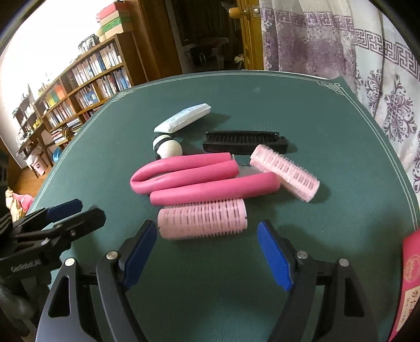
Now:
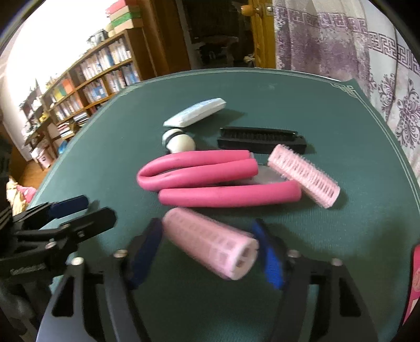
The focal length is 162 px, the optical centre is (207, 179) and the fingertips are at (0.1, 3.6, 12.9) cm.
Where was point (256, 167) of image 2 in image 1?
[237, 167]
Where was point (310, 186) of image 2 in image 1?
[290, 180]
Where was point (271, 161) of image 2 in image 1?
[253, 159]
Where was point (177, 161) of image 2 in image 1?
[165, 165]
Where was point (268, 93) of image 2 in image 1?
[255, 95]
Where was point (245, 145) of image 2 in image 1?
[228, 147]
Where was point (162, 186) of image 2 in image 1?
[153, 189]
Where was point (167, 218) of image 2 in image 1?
[158, 218]
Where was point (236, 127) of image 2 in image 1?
[220, 131]
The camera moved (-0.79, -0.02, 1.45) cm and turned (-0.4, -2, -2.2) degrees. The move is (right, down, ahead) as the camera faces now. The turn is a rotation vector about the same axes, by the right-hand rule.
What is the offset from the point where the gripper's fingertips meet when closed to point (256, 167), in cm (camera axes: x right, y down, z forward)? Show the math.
Match in image 1: (237, 167)
Lens distortion: too large to triangulate
Depth by eye ≈ 12.7 cm
Right of the camera ≈ 4.0 cm
Down from the camera ≈ -1.0 cm
From the fingertips = (right, down, depth) - fingertips = (4.0, -1.0, 12.7) - (0.1, 3.6, 12.9) = (3.9, -4.6, -0.2) cm
Is that point where the fingertips would close? no
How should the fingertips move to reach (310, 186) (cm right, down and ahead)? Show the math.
Match in image 1: (290, 180)
Lens distortion: too large to triangulate
Depth by eye ≈ 11.4 cm
Right of the camera ≈ 8.5 cm
Down from the camera ≈ 0.6 cm
From the fingertips = (right, down, depth) - fingertips = (8.5, 0.6, 11.4) - (0.1, 3.6, 12.9) = (8.4, -3.0, -1.5) cm
Is that point where the fingertips would close? no
